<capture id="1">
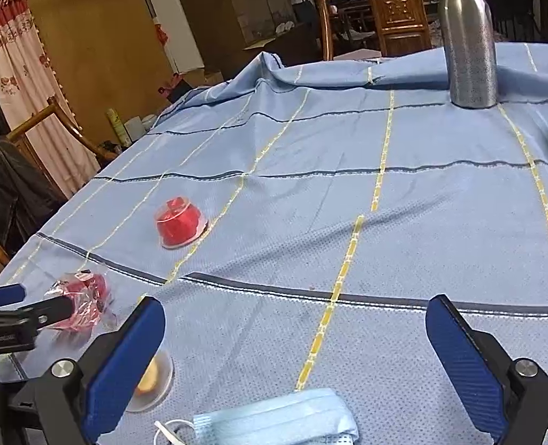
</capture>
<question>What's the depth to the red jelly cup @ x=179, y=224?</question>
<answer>~31.3 cm</answer>
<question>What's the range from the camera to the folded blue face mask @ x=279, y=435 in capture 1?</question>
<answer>~12.3 cm</answer>
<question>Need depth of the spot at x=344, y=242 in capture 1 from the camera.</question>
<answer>~25.0 cm</answer>
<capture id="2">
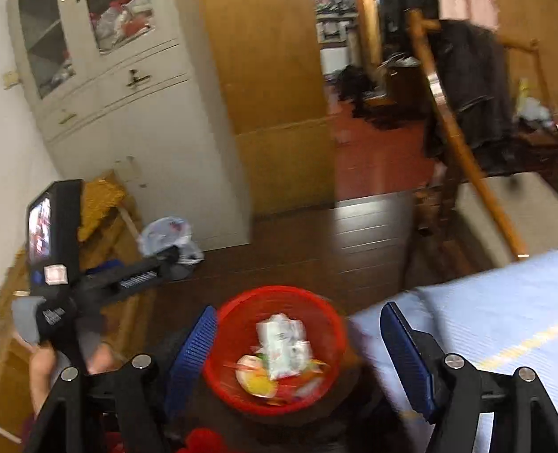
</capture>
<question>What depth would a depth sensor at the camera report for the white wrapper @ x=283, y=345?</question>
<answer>~42.3 cm</answer>
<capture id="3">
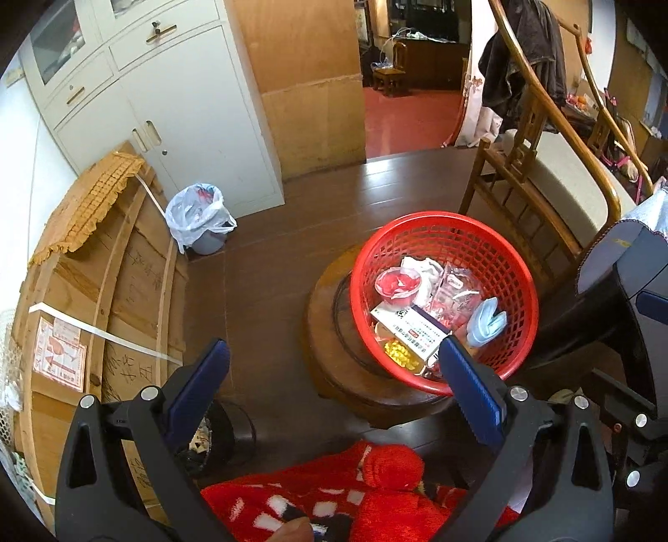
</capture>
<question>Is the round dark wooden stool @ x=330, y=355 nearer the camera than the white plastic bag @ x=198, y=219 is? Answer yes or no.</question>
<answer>yes</answer>
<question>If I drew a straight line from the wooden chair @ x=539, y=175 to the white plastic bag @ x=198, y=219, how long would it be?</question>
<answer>~111.7 cm</answer>
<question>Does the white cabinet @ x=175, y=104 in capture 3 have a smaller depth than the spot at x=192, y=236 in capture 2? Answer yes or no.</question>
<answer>yes</answer>
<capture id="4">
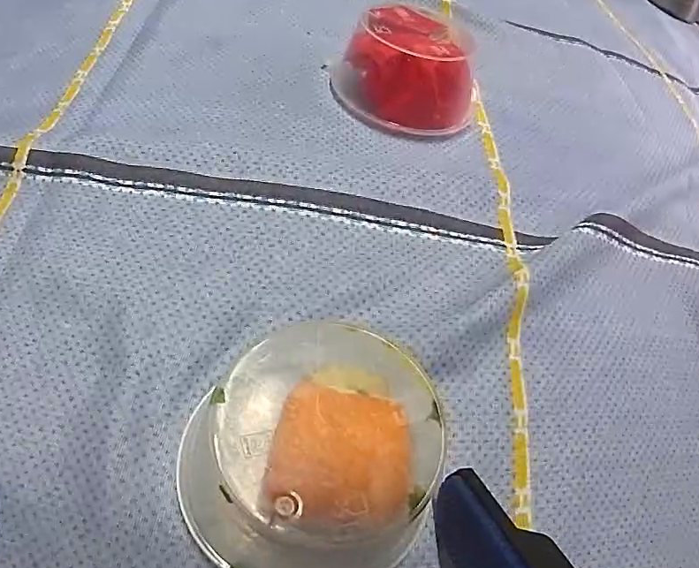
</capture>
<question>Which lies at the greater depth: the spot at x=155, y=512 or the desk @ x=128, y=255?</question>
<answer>the desk @ x=128, y=255</answer>
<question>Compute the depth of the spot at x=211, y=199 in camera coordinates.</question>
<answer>~15.5 cm</answer>
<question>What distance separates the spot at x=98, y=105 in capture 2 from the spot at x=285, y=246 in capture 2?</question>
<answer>~110.1 cm</answer>
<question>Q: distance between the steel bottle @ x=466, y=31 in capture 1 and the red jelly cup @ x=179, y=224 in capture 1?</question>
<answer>~39.9 cm</answer>
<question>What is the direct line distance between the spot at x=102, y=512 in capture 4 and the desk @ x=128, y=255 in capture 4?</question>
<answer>~6.9 cm</answer>
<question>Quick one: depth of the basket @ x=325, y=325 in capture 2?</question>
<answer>~40.9 cm</answer>
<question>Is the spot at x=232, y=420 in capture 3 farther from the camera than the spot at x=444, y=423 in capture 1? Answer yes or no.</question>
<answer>yes</answer>
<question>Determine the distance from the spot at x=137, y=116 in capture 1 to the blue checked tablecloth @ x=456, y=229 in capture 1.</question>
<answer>~238.3 cm</answer>
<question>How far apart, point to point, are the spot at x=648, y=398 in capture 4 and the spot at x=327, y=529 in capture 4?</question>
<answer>~11.3 cm</answer>
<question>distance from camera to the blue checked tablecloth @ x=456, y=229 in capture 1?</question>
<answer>~21.8 cm</answer>
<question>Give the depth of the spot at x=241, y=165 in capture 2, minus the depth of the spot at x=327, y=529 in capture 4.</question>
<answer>142.9 cm</answer>
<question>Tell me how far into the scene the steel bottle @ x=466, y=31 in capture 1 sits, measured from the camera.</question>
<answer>~29.8 cm</answer>
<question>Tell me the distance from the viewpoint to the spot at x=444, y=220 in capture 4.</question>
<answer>~16.8 cm</answer>
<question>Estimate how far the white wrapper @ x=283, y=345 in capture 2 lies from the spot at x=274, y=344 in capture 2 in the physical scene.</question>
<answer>~1.6 cm</answer>
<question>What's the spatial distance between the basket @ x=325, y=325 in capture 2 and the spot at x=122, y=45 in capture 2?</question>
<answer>~110.2 cm</answer>
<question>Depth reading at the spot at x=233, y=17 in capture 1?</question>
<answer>~203.5 cm</answer>
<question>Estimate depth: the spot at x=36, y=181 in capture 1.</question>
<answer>~88.0 cm</answer>
